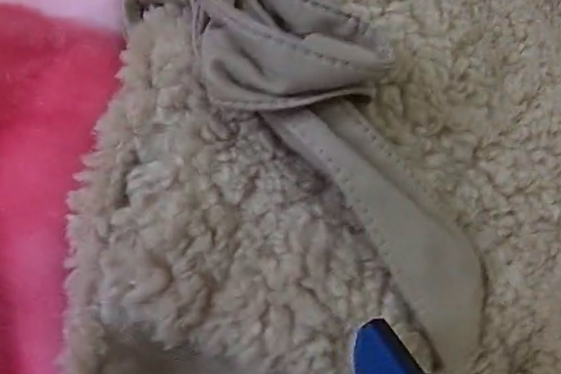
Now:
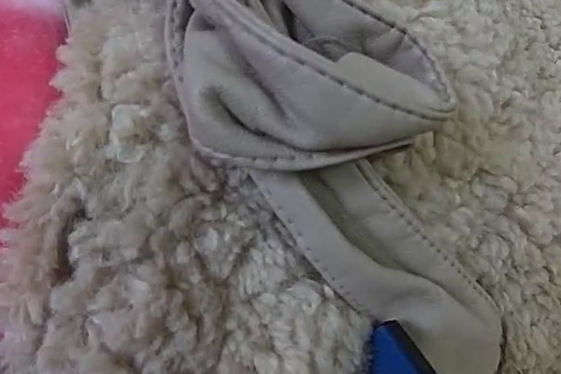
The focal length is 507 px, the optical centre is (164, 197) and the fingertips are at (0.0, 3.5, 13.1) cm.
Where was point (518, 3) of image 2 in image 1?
[486, 6]
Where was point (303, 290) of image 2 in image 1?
[297, 210]
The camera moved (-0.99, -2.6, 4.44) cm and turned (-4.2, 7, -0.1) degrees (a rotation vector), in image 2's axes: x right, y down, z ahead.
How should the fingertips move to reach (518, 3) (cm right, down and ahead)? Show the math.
Match in image 1: (486, 6)
Lens distortion: too large to triangulate
Depth ~ 13.8 cm
Right of the camera ~ 12.6 cm
Down from the camera ~ -6.9 cm
Offset = (right, down, depth) - fingertips = (12.6, -6.9, 13.8) - (0.0, 3.5, 13.1) = (12.6, -10.4, 0.7) cm
Between the fingers? no
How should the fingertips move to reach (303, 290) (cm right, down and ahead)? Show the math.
Match in image 1: (297, 210)
Lens distortion: small
Corrected for the turn = (297, 210) rotated by (4.2, -7, 0.1) degrees = (233, 173)
Parallax in y = 173 - 290 = -117 px
Pixels from centre = 173 - 197 = -24 px
Depth = (focal length * move down - pixels from centre * move ahead) / parallax = (507 * (-2.6) - (-24) * 4.44) / (-117) = (-1318.2 - (-106.56)) / (-117) = -1211.64 / (-117) = 10.4 cm
Right of the camera = (x - centre x) * depth / focal length = (303 - 164) * 10.4 / 507 = 2.9 cm
Down from the camera = (y - centre y) * depth / focal length = (290 - 197) * 10.4 / 507 = 1.9 cm
Offset = (right, down, depth) - fingertips = (2.9, 1.9, 10.4) - (0.0, 3.5, 13.1) = (2.9, -1.6, -2.7) cm
Between the fingers? no
